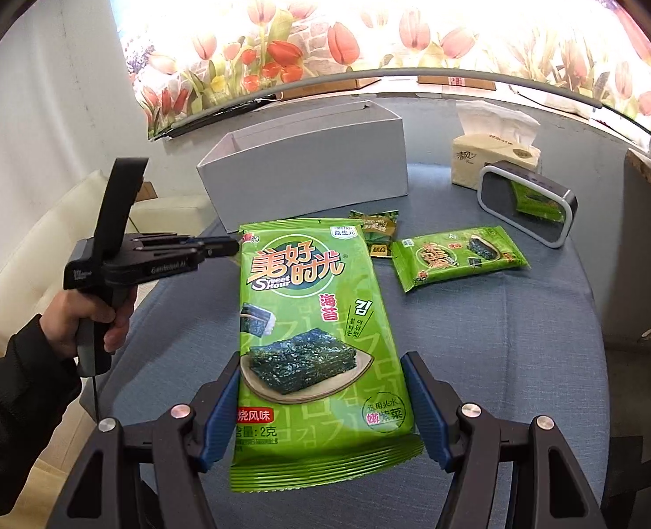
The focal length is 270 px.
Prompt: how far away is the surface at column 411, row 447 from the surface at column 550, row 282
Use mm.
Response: approximately 253 millimeters

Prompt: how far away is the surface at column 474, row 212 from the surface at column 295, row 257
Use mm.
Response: approximately 297 millimeters

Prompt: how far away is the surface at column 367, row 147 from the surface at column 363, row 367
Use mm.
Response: approximately 309 millimeters

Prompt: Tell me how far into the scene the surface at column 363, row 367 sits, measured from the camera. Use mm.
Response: approximately 104 millimeters

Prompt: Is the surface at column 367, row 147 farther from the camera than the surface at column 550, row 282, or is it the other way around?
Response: the surface at column 367, row 147

